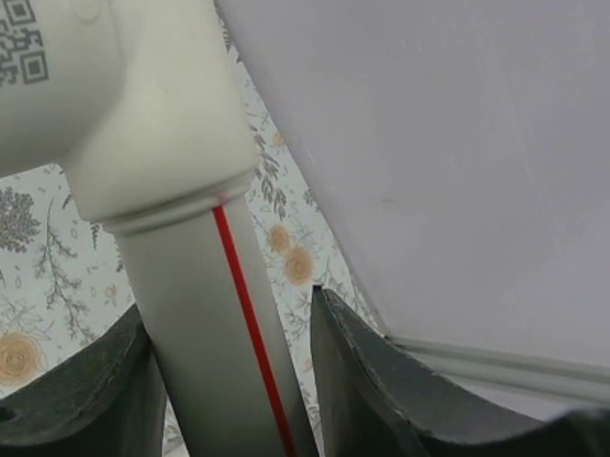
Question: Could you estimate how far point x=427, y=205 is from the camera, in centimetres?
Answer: 58.9 centimeters

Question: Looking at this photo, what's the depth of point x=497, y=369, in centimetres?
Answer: 65.1 centimeters

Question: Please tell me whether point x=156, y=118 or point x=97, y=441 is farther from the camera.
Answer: Point x=156, y=118

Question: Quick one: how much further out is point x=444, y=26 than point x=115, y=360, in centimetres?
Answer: 37.3 centimeters

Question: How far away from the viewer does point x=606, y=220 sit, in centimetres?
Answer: 48.9 centimeters

